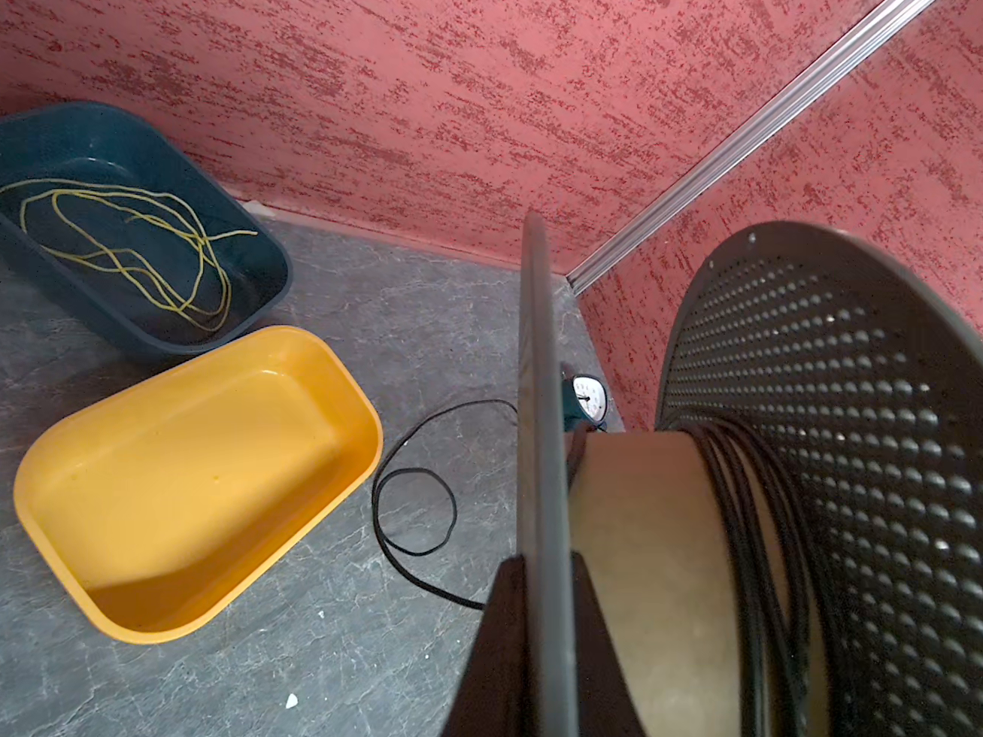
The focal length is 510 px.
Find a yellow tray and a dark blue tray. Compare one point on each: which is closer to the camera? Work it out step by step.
Yellow tray: pixel (171, 487), depth ≈ 42.0 cm
Dark blue tray: pixel (91, 142), depth ≈ 49.2 cm
Comparison: 42.0 < 49.2
Closer: yellow tray
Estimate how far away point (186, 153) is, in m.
0.55
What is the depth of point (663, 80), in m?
0.70
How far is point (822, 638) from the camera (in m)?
0.10
